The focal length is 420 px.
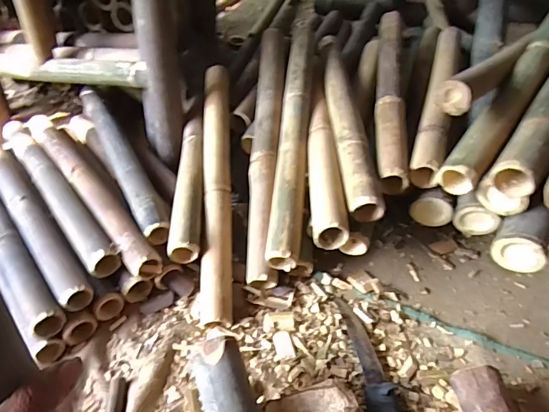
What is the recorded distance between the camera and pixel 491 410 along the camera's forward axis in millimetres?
555

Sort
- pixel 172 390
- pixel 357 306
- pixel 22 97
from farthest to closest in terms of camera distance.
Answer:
pixel 22 97, pixel 357 306, pixel 172 390

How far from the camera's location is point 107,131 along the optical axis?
100.6cm

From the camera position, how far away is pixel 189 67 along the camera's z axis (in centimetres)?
116.0

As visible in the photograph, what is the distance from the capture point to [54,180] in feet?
3.01

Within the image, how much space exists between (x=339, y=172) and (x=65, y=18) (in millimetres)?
929

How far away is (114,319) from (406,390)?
0.51m

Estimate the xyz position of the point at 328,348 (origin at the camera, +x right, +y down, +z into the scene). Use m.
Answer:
(0.090, 0.236, 0.693)

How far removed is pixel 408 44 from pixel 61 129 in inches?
40.00

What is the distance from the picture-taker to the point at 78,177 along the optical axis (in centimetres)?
90.8

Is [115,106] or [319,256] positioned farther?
[115,106]

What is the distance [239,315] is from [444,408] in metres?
0.35

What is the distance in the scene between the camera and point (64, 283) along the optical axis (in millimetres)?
713

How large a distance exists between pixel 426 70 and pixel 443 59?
0.04 meters

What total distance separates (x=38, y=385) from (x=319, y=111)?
0.77 m

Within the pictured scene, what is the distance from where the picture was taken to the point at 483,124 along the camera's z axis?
29.11 inches

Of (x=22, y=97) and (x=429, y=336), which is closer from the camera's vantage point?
(x=429, y=336)

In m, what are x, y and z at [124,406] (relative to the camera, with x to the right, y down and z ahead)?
(-0.232, 0.310, 0.641)

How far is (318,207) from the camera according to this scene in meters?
0.70

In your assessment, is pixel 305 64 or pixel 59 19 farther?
pixel 59 19

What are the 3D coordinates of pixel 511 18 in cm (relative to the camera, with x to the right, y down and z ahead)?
(68.6, -54.3, 122.8)

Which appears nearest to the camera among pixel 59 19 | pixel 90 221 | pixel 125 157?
pixel 90 221

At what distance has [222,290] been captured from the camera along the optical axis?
731 millimetres
